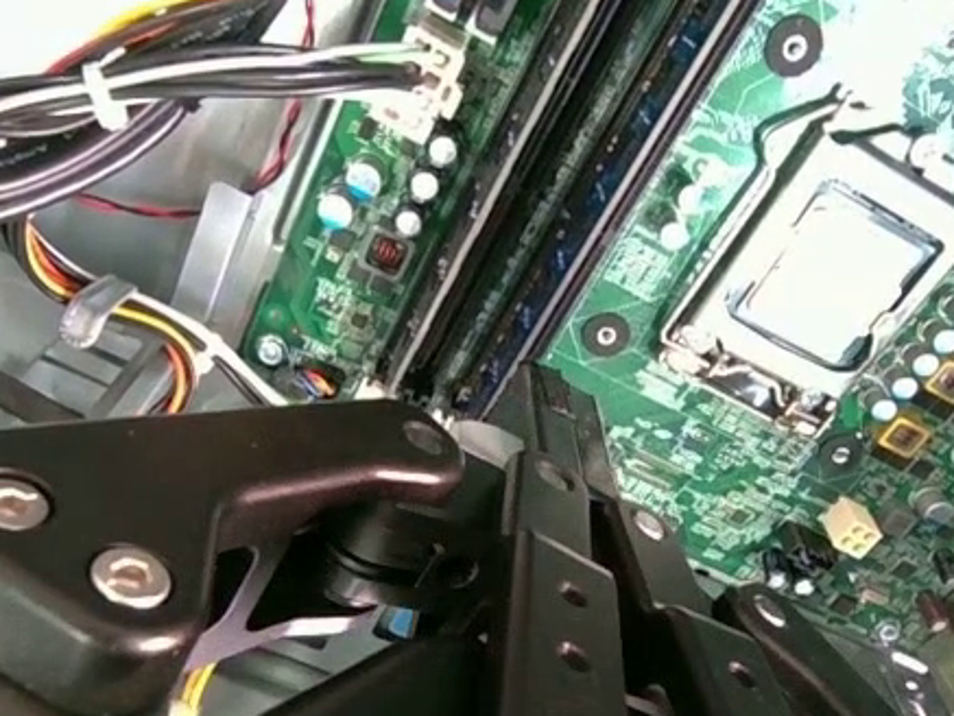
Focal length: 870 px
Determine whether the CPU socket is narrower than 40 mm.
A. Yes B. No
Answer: B.
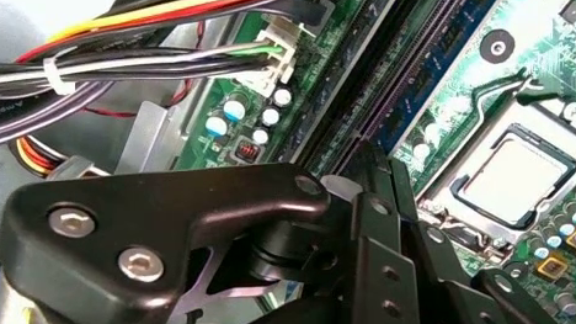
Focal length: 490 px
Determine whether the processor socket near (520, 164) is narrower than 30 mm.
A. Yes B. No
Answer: B.
